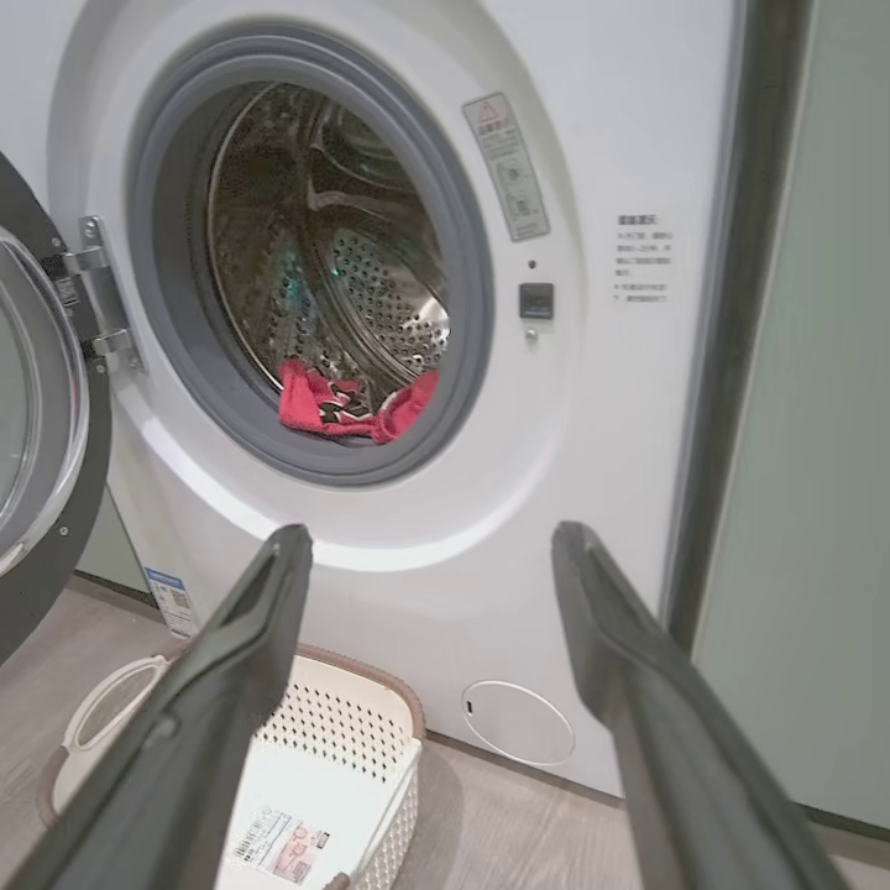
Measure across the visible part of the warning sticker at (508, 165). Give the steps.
Real span ≈ 8.4 cm
Opposite edges: (483, 99), (535, 236)
Span in the image = √((535 - 483)² + (236 - 99)²) = 147 px
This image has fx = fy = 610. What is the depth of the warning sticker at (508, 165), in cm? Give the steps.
Distance from the camera = focal length × real span / span in the image = 610 × 8.4 / 147 = 34.9 cm
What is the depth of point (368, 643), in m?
0.639
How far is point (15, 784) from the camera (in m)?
0.696
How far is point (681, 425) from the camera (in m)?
0.383
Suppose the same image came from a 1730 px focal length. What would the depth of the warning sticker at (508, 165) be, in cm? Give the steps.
Distance from the camera = focal length × real span / span in the image = 1730 × 8.4 / 147 = 98.9 cm
